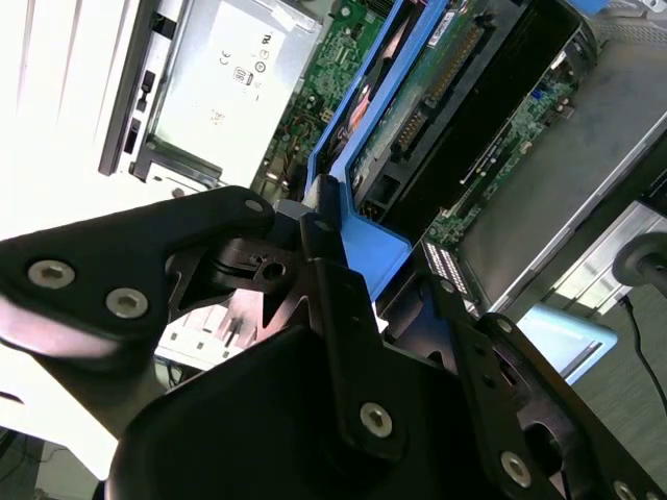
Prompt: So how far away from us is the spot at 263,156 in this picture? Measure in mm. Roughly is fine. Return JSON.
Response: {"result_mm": 300}

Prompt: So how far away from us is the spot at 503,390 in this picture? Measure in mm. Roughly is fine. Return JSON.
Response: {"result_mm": 87}

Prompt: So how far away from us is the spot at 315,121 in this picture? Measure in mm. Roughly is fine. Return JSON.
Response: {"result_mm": 424}

